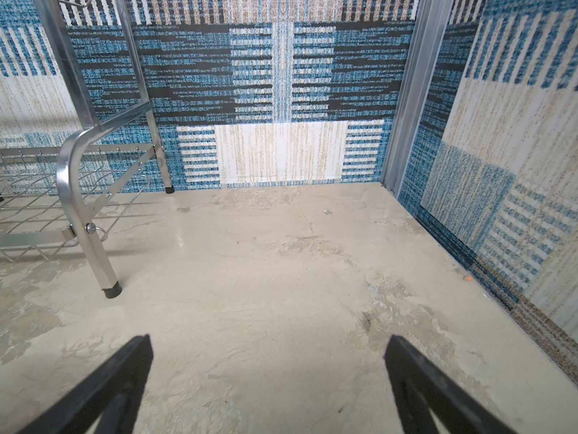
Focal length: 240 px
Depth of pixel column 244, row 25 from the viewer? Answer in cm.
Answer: 37.8
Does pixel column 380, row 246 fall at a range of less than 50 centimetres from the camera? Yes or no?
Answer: Yes
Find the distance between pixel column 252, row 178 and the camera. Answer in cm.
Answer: 50.2
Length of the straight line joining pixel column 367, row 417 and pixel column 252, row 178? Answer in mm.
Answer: 404
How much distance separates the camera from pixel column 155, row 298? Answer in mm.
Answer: 255
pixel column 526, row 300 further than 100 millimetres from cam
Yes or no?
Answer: Yes
